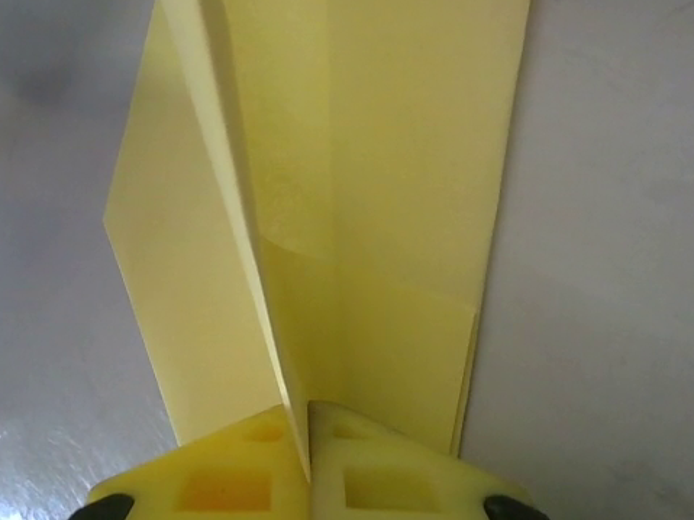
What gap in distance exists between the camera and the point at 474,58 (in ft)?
0.29

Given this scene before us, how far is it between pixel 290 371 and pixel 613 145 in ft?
0.20

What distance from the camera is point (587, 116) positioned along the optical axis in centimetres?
7.9

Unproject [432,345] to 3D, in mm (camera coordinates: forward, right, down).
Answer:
(89, 13, 13)

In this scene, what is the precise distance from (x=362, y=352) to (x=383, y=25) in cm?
5.7

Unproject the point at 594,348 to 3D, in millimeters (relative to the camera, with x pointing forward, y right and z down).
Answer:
(77, 32, 11)

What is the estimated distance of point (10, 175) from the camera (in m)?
0.18

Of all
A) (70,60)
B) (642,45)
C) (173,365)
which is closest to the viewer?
(642,45)

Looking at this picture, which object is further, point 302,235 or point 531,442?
point 302,235

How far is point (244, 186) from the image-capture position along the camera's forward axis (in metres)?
0.12

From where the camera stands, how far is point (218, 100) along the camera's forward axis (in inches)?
4.82

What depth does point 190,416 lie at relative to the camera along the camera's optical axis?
0.12m

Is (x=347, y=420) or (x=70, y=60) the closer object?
(x=347, y=420)

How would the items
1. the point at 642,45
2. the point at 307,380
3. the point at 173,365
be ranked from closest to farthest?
the point at 642,45 → the point at 307,380 → the point at 173,365

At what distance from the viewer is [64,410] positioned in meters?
0.15

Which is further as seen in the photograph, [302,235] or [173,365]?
[173,365]

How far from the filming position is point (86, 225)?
0.502 ft

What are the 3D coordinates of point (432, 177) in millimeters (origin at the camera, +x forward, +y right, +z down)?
(91, 13, -13)

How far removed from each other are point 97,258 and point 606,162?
0.12 m

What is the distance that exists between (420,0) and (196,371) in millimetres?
85

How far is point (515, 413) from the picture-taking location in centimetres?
8.2

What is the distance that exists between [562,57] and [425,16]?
0.080 feet

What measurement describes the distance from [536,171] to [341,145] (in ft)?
0.12
